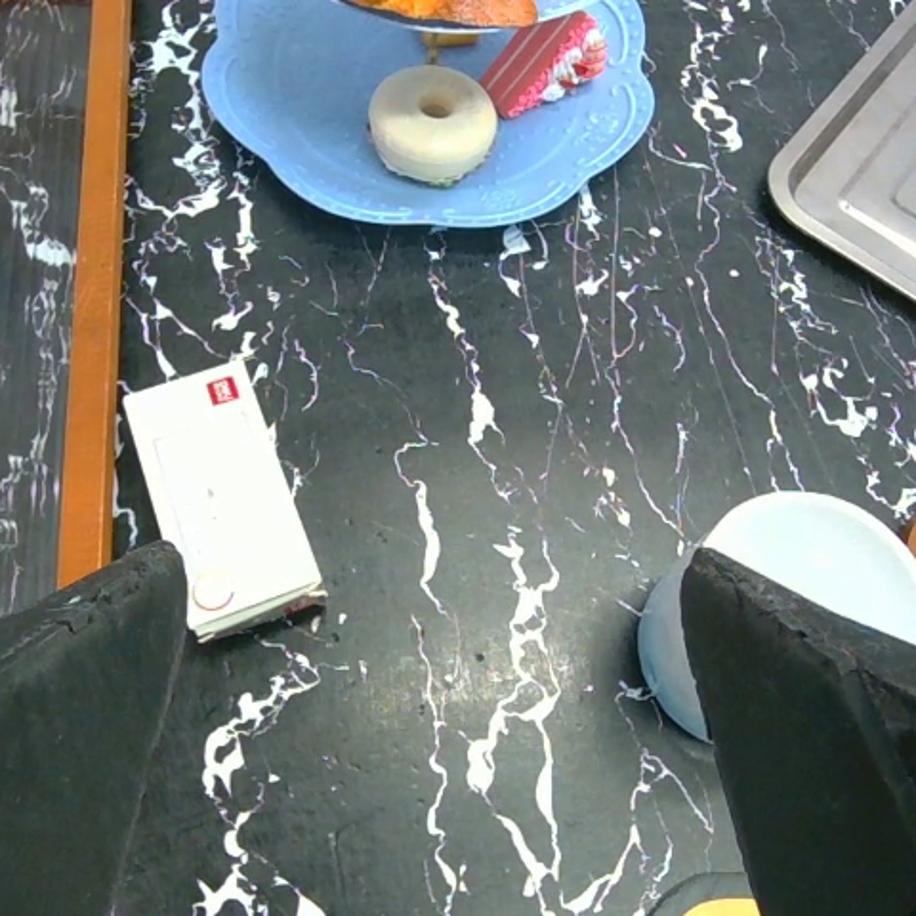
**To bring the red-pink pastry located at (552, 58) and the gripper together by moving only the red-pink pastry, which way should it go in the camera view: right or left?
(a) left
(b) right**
(a) left

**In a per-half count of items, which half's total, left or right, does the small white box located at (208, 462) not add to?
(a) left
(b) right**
(b) right

